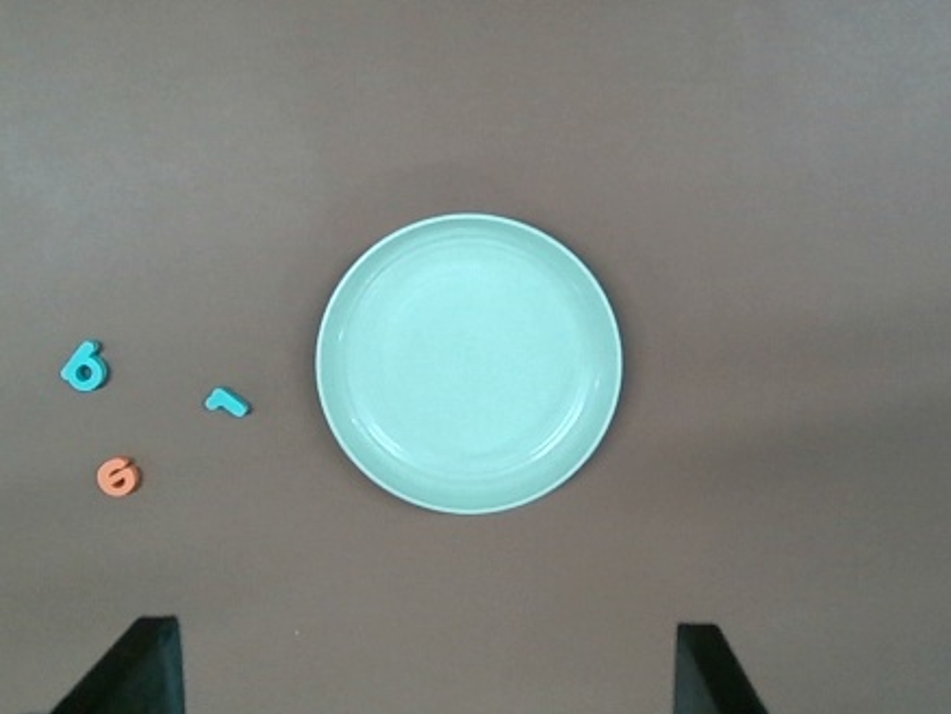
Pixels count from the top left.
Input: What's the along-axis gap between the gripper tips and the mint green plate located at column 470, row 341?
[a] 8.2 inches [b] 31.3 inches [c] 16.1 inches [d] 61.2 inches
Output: c
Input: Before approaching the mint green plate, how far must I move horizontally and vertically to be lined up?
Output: 0.0 inches to the right and 0.3 inches up
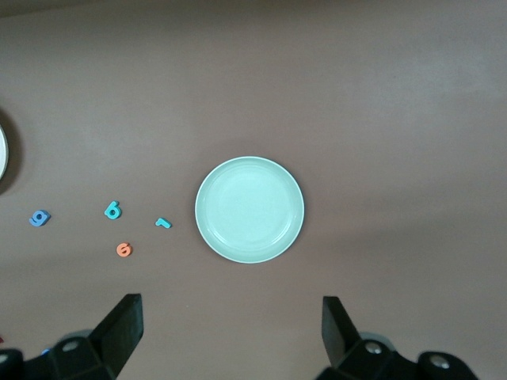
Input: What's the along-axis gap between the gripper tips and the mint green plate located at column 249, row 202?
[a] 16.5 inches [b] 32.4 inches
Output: a
